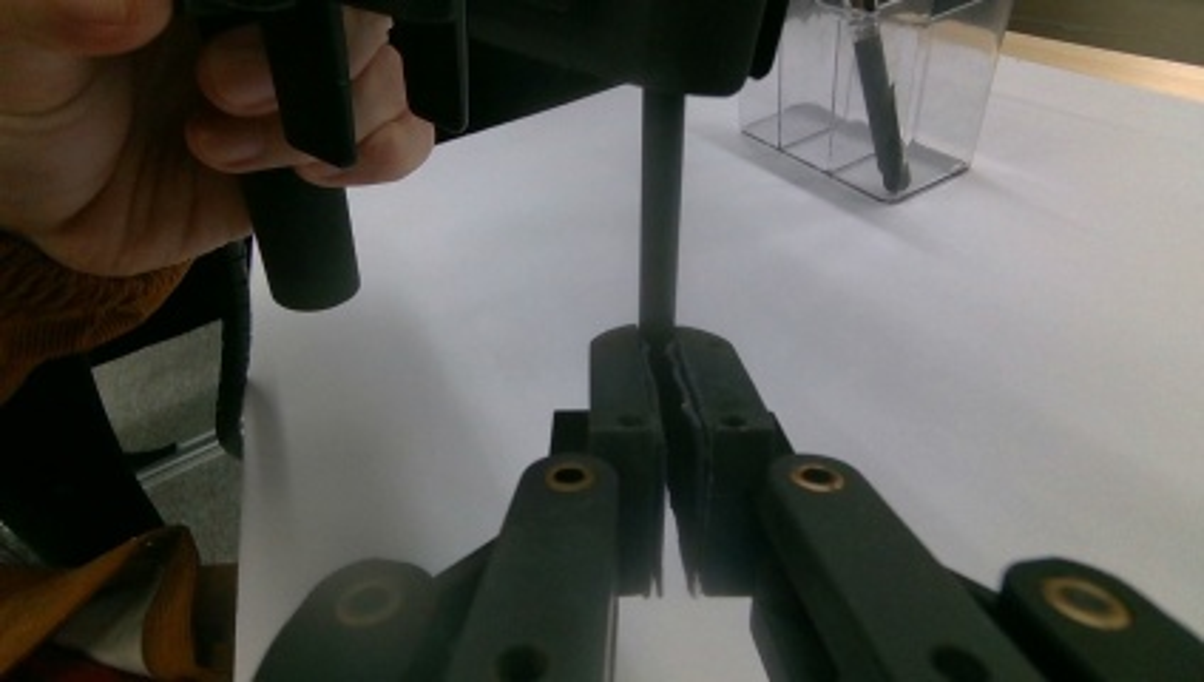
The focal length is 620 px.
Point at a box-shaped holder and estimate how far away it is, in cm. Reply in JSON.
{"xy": [867, 103], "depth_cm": 28.8}
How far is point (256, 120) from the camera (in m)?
0.127
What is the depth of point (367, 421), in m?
0.255
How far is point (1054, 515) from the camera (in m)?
0.175
